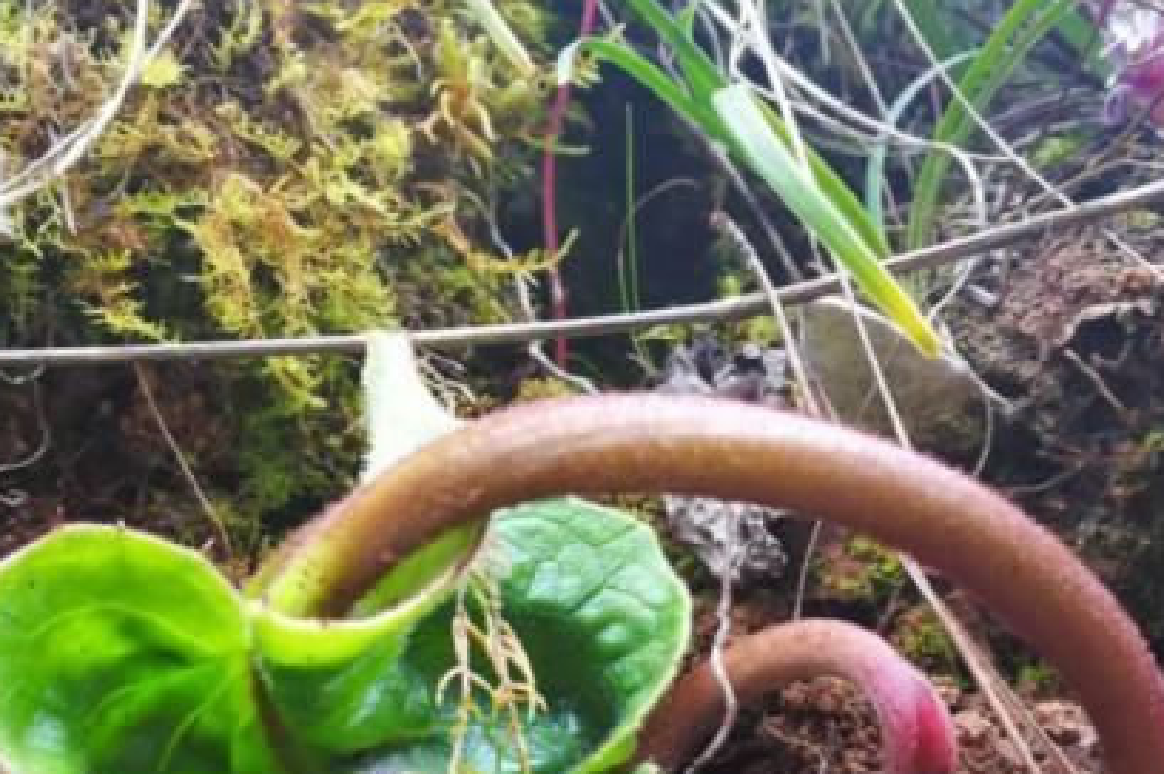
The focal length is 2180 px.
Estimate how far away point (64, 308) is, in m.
0.19
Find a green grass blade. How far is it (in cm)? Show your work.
Pixel: (818, 209)
Edge pixels: (718, 92), (937, 354)
Size in the image = √((937 − 718)² + (354 − 92)²) = 341 px
Real size ≈ 2.6 cm
Depth = focal length × real size / size in the image = 2180 × 2.6 / 341 = 16.6 cm
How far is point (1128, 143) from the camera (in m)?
0.22
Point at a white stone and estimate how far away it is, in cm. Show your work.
Pixel: (903, 371)
Edge pixels: (795, 314), (980, 433)
Size in the image = √((980 − 795)² + (433 − 314)²) = 220 px
Real size ≈ 2.0 cm
Depth = focal length × real size / size in the image = 2180 × 2.0 / 220 = 19.8 cm
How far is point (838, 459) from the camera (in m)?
0.14
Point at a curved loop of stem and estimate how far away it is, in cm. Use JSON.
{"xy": [843, 499], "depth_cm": 13.7}
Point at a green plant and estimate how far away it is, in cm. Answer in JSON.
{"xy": [525, 721], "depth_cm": 15.5}
